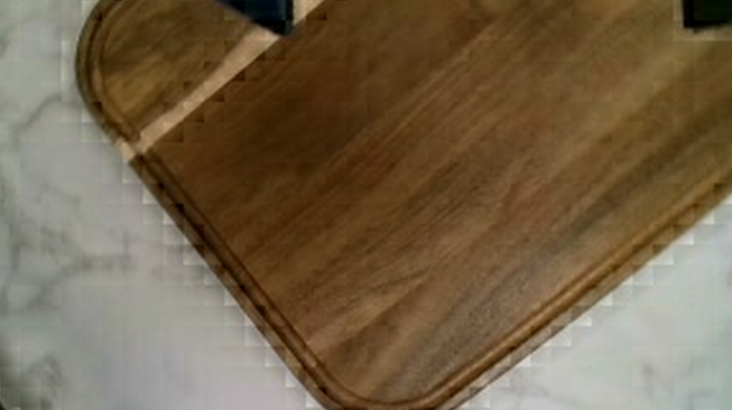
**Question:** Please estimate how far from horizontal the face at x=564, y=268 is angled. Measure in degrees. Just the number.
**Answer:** 4

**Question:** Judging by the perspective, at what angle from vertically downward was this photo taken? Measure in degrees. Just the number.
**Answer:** 8

